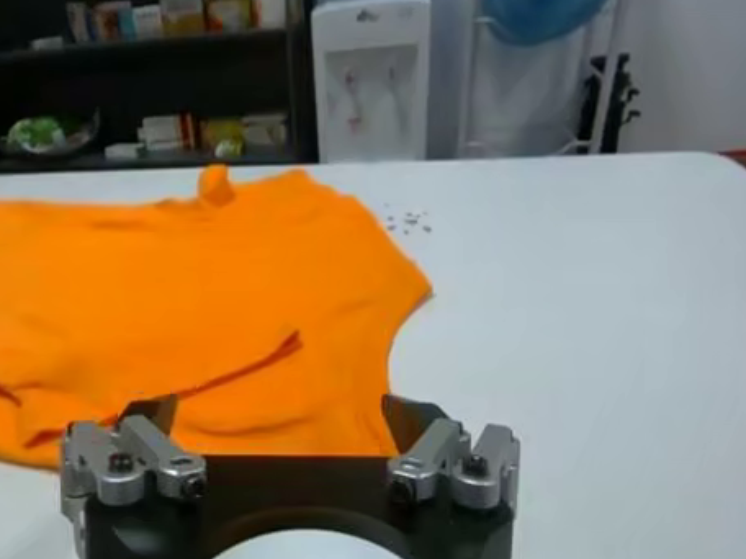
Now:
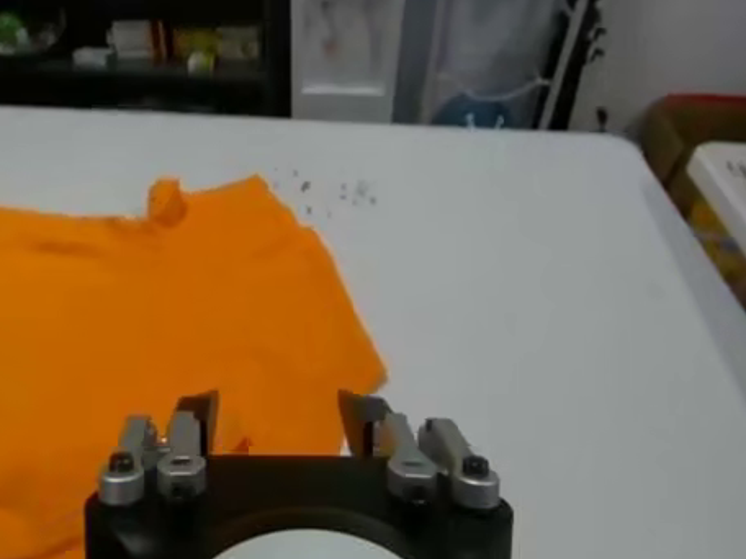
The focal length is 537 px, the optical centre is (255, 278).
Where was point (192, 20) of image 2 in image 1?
[217, 115]
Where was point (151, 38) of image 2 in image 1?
[180, 130]
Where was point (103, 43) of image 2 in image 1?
[134, 139]
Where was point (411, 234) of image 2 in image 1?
[480, 259]
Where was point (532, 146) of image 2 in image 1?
[604, 166]
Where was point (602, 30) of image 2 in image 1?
[635, 91]
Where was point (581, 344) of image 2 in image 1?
out of view
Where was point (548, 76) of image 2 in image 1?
[585, 137]
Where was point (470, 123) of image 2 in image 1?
hidden
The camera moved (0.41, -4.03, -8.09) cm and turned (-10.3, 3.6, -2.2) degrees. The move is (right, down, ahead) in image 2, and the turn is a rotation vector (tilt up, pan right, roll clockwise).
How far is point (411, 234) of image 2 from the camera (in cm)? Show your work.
Same point in image 1: (480, 259)
Lens distortion: small
Corrected for the turn = (480, 259) rotated by (10.3, -3.6, 2.2) degrees = (448, 170)
Shift in y = 170 − 234 = -64 px
Pixels from centre = 170 − 278 = -108 px
Depth = (focal length × move down − pixels from centre × move ahead) / shift = (537 × (-4.03) − (-108) × (-8.09)) / (-64) = (-2164.11 − 873.72) / (-64) = -3037.83 / (-64) = 47.5 cm
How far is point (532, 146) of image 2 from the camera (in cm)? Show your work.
Same point in image 1: (604, 166)
Lens distortion: small
Corrected for the turn = (604, 166) rotated by (10.3, -3.6, 2.2) degrees = (580, 80)
Shift in y = 80 − 146 = -66 px
Pixels from centre = 80 − 278 = -198 px
Depth = (focal length × move down − pixels from centre × move ahead) / shift = (537 × (-4.03) − (-198) × (-8.09)) / (-66) = (-2164.11 − 1601.82) / (-66) = -3765.93 / (-66) = 57.1 cm
